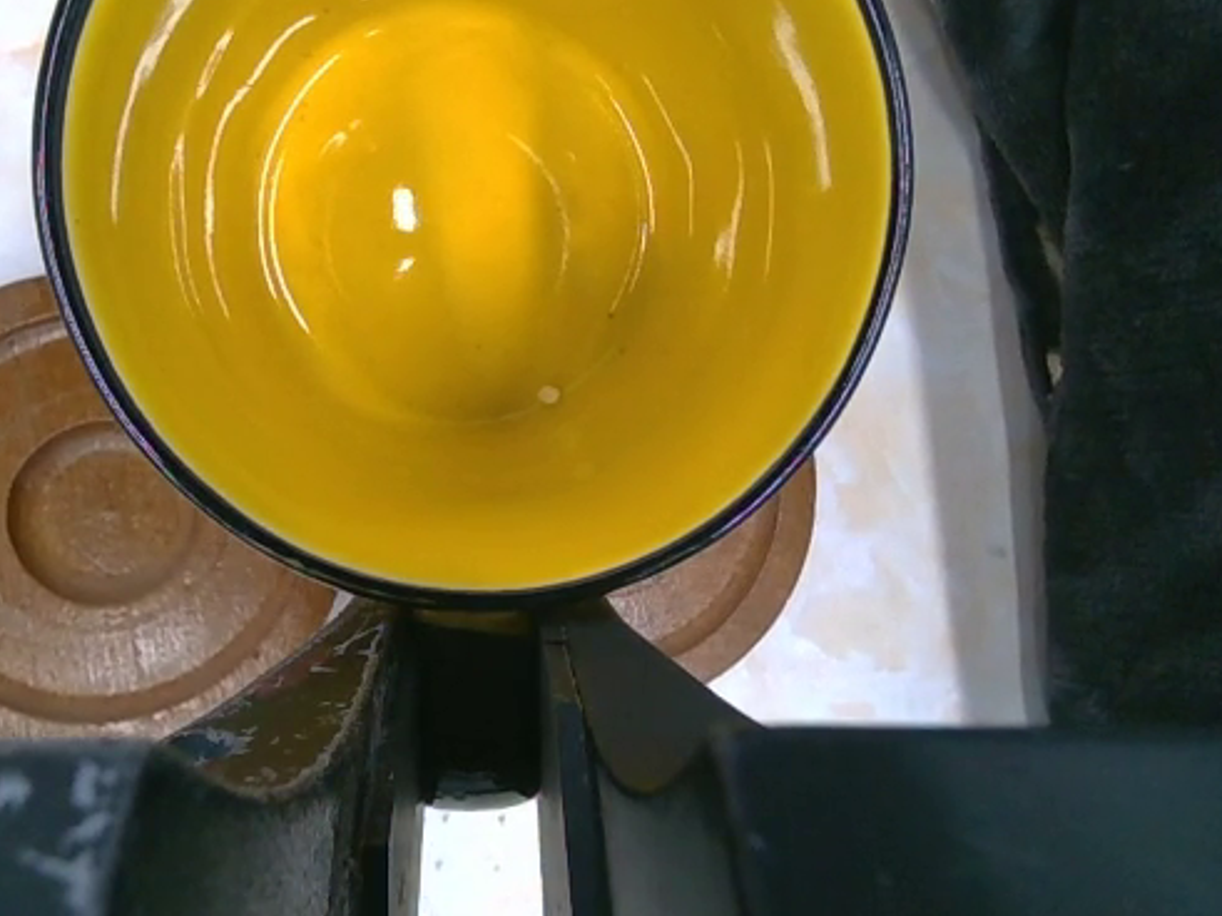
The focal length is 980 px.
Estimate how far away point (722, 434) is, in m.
0.111
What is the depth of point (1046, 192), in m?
0.250
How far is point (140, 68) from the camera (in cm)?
10.4
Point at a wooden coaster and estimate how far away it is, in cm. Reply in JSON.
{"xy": [28, 586], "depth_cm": 20.9}
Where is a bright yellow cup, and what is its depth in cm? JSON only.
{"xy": [476, 150], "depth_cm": 13.1}
